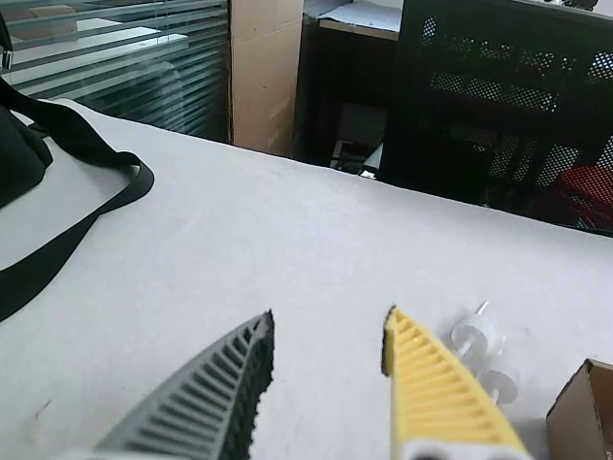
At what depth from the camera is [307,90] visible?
5.058 ft

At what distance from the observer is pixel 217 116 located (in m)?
1.030

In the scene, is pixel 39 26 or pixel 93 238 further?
pixel 39 26

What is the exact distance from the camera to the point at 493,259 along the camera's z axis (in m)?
0.379

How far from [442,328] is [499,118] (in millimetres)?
339

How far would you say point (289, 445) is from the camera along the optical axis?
8.72 inches

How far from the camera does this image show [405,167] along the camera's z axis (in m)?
0.649

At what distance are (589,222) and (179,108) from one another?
833 mm

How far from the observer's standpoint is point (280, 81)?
1.225 meters

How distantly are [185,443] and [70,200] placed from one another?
0.356 m

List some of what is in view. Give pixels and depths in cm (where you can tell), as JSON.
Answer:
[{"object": "black mesh chair", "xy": [502, 104]}, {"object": "cardboard panel", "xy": [264, 64], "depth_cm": 109.1}, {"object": "strap", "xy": [65, 244], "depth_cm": 32.5}]

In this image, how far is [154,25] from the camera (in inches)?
32.98

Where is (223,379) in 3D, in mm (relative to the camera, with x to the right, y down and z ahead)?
(-18, 32, 94)

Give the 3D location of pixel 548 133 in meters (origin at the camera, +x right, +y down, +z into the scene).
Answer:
(0.287, -0.115, 0.522)

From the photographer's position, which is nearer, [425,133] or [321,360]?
[321,360]

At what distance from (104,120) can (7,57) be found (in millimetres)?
192

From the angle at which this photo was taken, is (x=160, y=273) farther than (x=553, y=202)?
No

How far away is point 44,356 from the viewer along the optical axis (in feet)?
0.812
